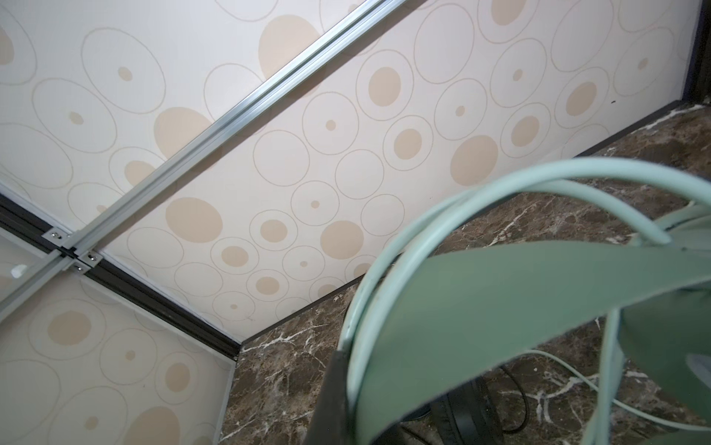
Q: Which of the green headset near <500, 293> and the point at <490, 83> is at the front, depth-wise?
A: the green headset near <500, 293>
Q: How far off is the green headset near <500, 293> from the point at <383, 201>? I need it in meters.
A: 0.489 m
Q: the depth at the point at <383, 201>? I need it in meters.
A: 0.555 m
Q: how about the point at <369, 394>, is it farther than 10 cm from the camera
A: nope
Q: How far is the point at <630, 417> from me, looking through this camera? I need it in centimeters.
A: 26.8 cm
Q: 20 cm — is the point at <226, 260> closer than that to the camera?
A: nope
